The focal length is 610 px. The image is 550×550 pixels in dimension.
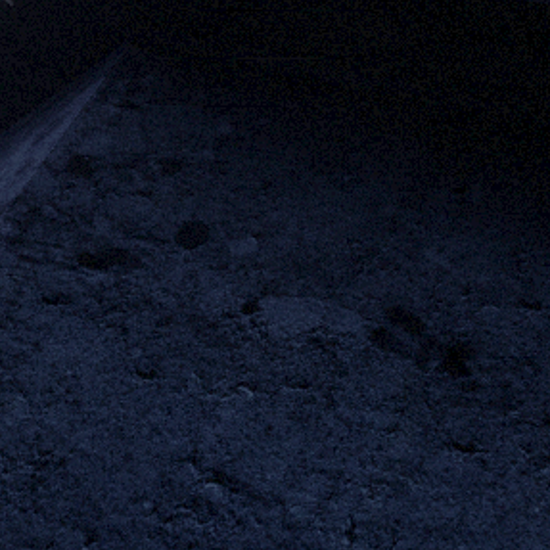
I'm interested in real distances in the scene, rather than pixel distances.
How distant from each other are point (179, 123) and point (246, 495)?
198 cm

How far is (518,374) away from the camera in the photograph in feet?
8.22

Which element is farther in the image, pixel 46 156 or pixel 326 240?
pixel 46 156

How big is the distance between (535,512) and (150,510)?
4.43ft

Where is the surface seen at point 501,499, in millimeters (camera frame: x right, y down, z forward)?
(784, 800, 2215)

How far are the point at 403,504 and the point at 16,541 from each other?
139cm

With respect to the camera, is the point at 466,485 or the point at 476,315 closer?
the point at 466,485

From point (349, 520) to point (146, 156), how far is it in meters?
2.00

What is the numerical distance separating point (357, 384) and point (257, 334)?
1.48ft

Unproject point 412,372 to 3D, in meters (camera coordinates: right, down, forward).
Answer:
(0.53, 0.40, 2.49)

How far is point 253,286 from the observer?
8.84 ft

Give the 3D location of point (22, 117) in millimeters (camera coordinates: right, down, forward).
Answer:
(-1960, -1195, 4636)

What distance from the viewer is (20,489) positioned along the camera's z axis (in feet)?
6.97

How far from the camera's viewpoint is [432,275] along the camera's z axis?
109 inches

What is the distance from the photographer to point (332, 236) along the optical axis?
2.87 metres

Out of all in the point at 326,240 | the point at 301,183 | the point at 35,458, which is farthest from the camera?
the point at 301,183

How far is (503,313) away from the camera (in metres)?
2.67

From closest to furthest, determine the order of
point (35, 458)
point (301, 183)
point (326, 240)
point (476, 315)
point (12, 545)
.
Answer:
point (12, 545) < point (35, 458) < point (476, 315) < point (326, 240) < point (301, 183)

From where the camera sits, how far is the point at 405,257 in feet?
9.24

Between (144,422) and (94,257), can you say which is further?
(94,257)

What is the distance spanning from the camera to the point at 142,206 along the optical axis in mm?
2941

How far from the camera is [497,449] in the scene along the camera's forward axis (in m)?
2.32

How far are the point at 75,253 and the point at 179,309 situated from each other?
0.58m
